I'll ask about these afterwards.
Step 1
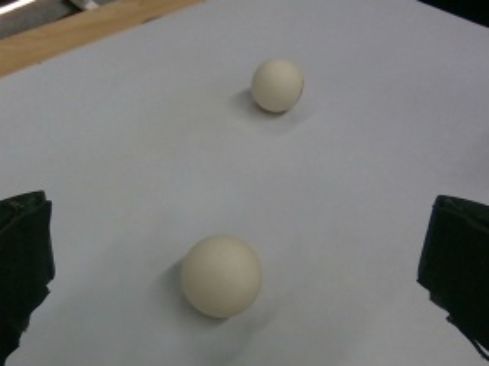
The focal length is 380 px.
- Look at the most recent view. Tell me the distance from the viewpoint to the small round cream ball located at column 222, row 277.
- I'd estimate 17.0 centimetres.
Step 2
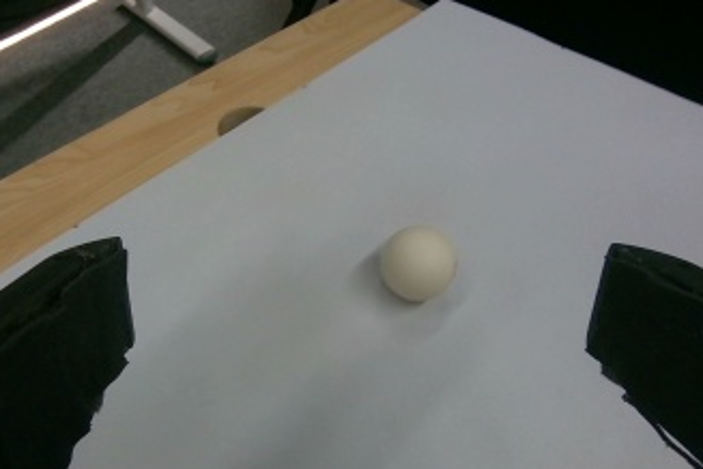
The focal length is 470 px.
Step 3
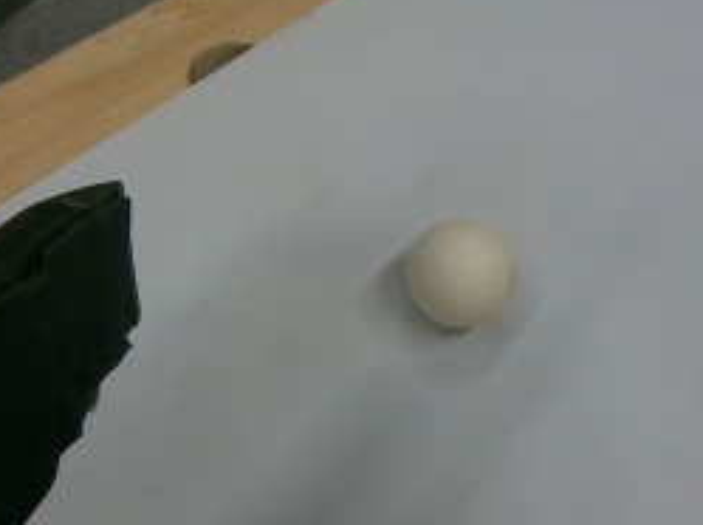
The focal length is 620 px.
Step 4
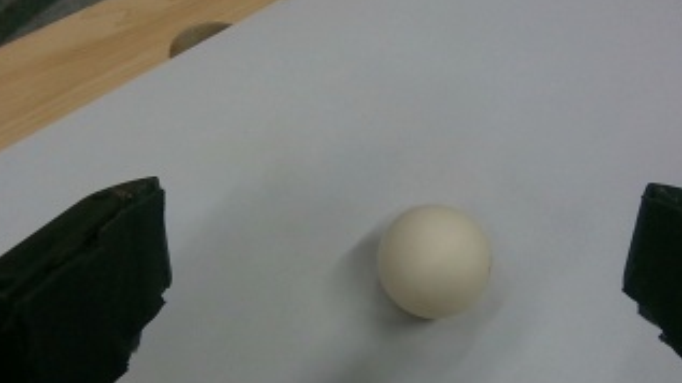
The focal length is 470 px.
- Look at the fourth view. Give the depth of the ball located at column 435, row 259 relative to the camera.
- Depth: 15.2 centimetres.
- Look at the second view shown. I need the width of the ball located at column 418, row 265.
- Something like 4.1 centimetres.
